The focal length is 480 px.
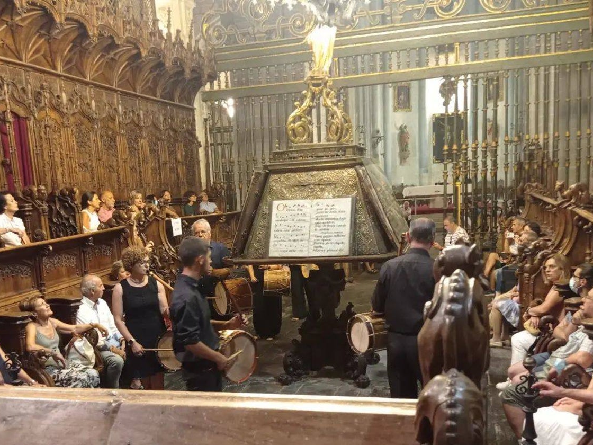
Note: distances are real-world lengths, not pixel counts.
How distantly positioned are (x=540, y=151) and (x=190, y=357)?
9.00m

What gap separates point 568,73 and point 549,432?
28.4 feet

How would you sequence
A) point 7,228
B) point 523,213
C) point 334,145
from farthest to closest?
point 523,213, point 7,228, point 334,145

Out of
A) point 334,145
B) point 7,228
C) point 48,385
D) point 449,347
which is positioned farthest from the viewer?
point 7,228

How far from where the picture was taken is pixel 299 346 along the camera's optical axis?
4755 millimetres

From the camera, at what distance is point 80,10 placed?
7805mm

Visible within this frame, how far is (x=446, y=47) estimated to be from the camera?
10.9 metres

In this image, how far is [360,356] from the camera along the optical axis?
430 centimetres

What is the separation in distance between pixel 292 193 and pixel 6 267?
2790 millimetres

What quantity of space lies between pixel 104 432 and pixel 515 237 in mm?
6266

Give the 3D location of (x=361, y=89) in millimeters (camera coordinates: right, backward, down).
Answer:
(2409, -17659, -4889)

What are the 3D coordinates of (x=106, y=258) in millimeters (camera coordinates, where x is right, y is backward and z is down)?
(-2368, -5914, 445)

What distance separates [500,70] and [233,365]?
8580mm

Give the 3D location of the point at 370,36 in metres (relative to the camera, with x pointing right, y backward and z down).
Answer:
(1.55, -10.08, -3.91)

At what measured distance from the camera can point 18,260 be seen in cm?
457

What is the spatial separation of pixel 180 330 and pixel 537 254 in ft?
11.5

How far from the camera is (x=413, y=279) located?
3000 mm

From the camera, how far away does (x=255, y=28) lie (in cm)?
1109

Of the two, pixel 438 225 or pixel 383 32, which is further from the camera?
pixel 438 225

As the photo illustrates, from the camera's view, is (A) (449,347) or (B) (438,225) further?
(B) (438,225)

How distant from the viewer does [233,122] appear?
12978mm

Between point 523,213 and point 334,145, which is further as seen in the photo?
point 523,213

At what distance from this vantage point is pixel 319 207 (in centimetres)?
384
